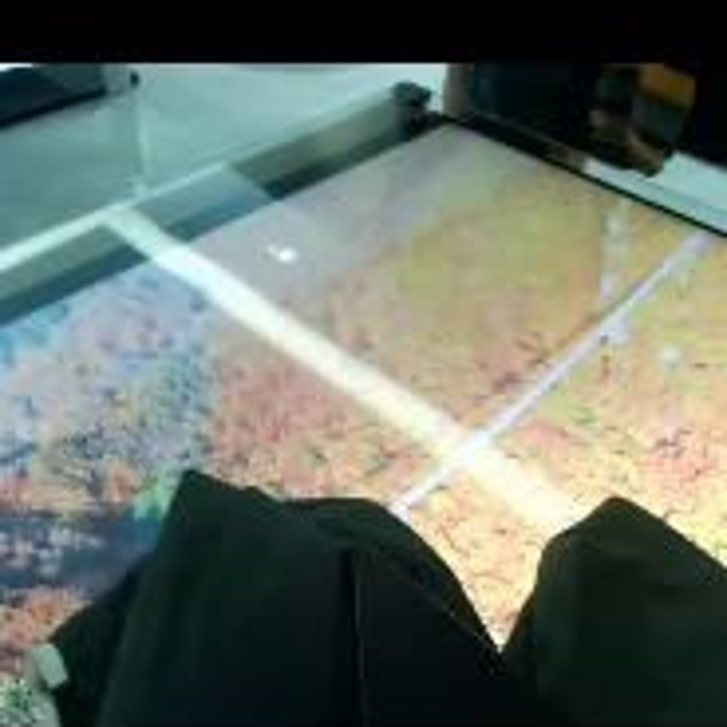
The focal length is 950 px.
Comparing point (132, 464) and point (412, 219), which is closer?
point (132, 464)

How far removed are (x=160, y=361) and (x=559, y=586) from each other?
39.9 cm

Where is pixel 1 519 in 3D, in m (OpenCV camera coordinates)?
(-0.264, 0.114, 0.677)

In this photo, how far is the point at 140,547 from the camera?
0.658 meters

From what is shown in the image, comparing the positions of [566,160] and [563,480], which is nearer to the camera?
[563,480]

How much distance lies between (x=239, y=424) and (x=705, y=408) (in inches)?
14.67

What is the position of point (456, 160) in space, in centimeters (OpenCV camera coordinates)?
(10.5, -23.1, 109.8)

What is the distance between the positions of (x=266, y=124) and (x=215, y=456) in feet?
1.877

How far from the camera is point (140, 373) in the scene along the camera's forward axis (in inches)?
31.73

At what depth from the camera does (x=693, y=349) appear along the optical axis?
83.0 centimetres

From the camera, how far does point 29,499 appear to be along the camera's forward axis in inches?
27.22

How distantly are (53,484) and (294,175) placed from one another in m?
0.499

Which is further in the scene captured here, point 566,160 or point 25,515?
point 566,160

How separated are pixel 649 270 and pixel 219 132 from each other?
0.537m

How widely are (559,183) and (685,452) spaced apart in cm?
41.3

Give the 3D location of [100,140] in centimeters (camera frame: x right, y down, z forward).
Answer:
(-31.6, -26.9, 114.1)

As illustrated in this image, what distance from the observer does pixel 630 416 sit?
0.766 meters

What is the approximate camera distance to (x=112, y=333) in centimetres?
84.7

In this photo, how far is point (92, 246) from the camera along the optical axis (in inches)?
37.73

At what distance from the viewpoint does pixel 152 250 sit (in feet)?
3.130

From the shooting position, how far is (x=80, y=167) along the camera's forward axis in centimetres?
108.6
